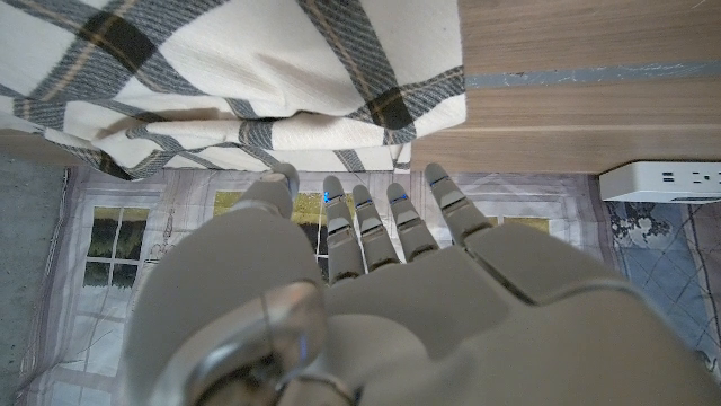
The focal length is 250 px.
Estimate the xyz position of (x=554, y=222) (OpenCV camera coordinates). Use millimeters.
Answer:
(359, 22, 450)

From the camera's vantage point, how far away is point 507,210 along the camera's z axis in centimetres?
46.8

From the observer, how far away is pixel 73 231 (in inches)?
25.95

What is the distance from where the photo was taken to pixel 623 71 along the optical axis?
217 mm

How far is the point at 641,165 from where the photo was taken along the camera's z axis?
0.38 metres

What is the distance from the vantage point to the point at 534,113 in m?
0.29

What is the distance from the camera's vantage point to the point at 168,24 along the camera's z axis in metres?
0.20

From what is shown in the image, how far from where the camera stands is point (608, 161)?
398mm

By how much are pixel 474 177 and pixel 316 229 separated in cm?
33.5

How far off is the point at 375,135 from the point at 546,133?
0.764 ft

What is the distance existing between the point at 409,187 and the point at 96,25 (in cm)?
45.5

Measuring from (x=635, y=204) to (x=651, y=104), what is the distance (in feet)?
0.93

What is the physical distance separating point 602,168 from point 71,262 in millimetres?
1193

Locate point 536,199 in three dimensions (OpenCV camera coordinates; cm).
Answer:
(33.7, -1.7, 46.3)

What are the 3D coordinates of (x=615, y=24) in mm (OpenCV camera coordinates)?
(183, -119, 176)

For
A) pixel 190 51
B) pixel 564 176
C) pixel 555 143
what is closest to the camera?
pixel 190 51

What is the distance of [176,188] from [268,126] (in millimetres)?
494

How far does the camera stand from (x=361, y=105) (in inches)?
9.50

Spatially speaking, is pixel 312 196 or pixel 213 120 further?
pixel 312 196

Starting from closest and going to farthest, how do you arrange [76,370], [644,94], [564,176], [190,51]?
[190,51], [644,94], [564,176], [76,370]

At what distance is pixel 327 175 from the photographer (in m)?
0.54

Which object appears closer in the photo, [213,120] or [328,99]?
[328,99]

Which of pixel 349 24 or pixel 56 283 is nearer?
pixel 349 24
